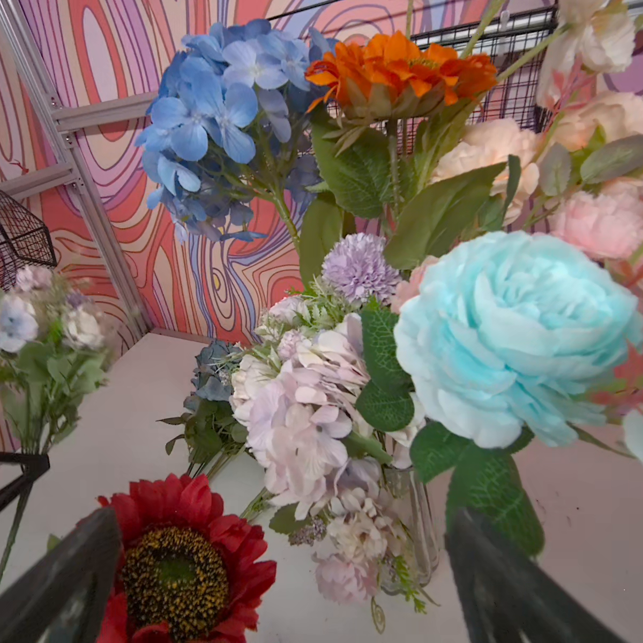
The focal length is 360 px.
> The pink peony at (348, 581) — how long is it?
0.033 metres
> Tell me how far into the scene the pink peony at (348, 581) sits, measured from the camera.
0.191 metres
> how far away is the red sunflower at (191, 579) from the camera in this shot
0.167 metres
